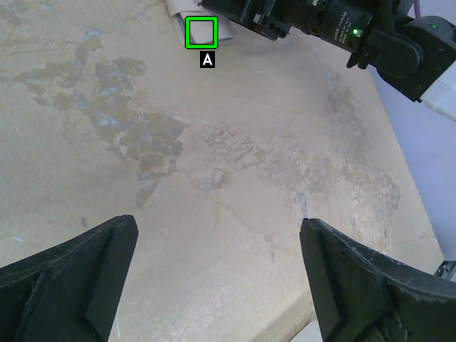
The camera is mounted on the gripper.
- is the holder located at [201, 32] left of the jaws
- yes
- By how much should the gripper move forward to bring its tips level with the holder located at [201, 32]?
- ~32.6 cm
